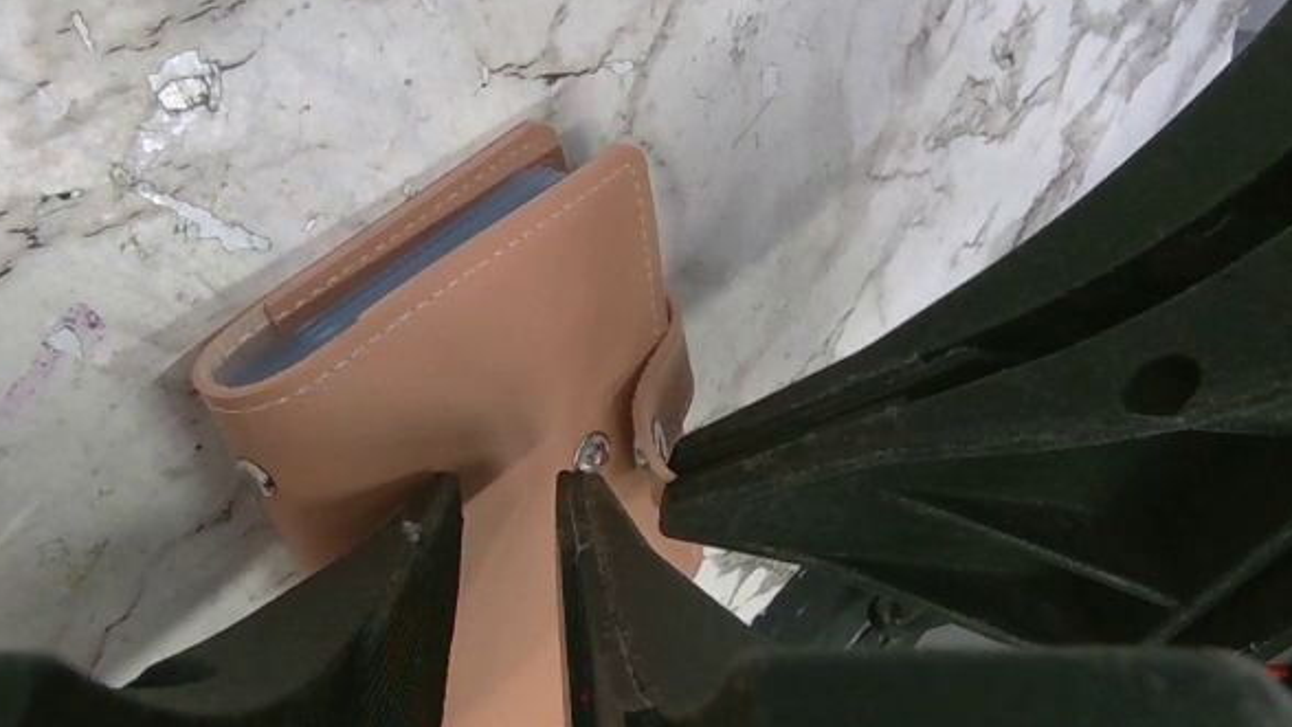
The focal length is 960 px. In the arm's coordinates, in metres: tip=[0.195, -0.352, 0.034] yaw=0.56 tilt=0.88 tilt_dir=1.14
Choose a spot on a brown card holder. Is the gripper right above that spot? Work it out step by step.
Brown card holder: pixel (515, 354)
Where the gripper would land: (482, 477)
Gap right in the image: about 0.007 m
Gap up in the image: about 0.019 m
Image right, in the arm's axes = (cos(yaw), sin(yaw)) = (cos(0.56), sin(0.56)) = (0.847, 0.531)
Image up, in the arm's axes = (-sin(yaw), cos(yaw)) = (-0.531, 0.847)
Move = gap right * image right + gap up * image up = 0.007 * (0.847, 0.531) + 0.019 * (-0.531, 0.847) = (-0.004, 0.020) m
Target = tip + move = (0.195, -0.352) + (-0.004, 0.020) = (0.191, -0.332) m
Distance to move = sqrt((-0.004)^2 + 0.020^2) = 0.02040 m
Lined up (within 0.02 m)? 0.02040 >= 0.02, so no
